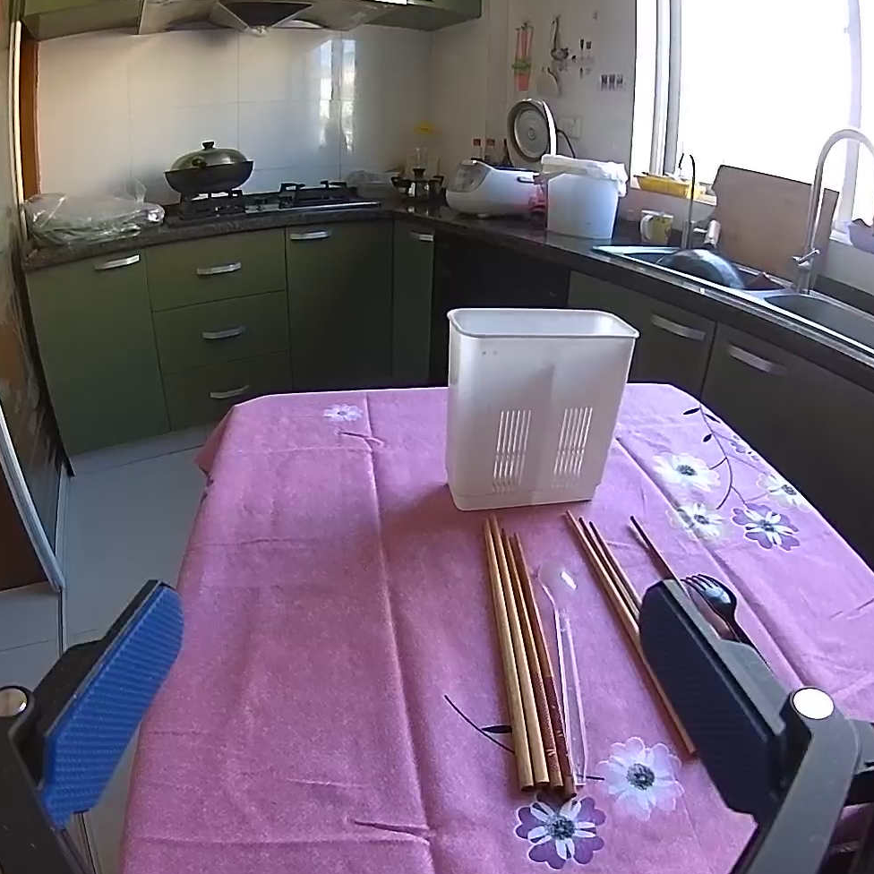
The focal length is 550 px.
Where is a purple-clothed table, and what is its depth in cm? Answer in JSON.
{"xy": [325, 609], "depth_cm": 35.9}
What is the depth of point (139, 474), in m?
1.73
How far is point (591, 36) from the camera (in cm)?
145.4
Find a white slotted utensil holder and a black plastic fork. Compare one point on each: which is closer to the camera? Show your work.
White slotted utensil holder: at (538, 408), depth ~ 41.2 cm
Black plastic fork: at (715, 599), depth ~ 35.6 cm
Comparison: 35.6 < 41.2
Closer to the camera: black plastic fork
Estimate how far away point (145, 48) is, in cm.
156.3
